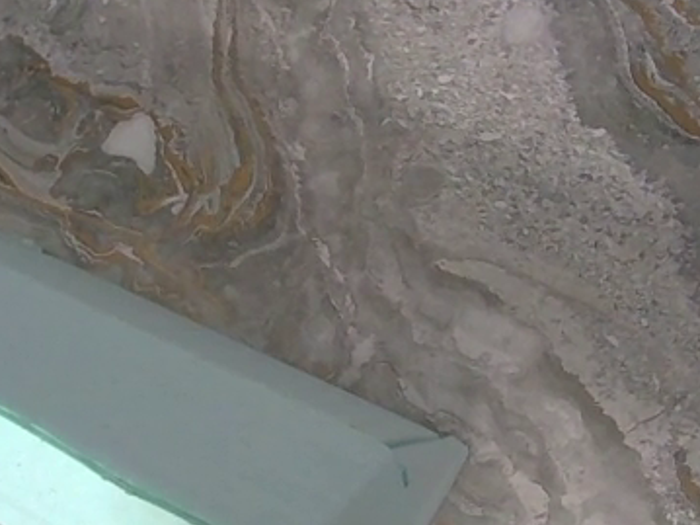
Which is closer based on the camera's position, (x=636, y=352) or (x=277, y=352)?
(x=636, y=352)

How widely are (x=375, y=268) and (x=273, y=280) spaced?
0.031m

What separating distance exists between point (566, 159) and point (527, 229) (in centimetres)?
2.3

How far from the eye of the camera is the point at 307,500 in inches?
3.65

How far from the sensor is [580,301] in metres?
0.212

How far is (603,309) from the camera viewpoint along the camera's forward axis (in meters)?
0.210

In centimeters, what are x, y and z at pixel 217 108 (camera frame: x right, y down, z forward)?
(-4.3, -4.9, 24.9)

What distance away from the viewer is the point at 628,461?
20.1cm

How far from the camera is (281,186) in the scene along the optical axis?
238mm

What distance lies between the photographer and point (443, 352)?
0.217 metres

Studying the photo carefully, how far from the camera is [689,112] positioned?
216 mm

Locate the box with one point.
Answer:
(104, 385)

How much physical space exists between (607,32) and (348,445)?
16.5cm

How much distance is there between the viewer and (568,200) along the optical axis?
0.218 metres

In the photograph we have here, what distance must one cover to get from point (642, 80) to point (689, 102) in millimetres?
14

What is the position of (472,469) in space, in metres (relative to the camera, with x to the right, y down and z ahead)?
(0.034, 0.057, 0.209)

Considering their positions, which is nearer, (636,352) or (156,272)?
(636,352)

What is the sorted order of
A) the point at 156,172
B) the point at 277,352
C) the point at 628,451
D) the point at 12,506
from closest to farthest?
the point at 12,506 < the point at 628,451 < the point at 277,352 < the point at 156,172
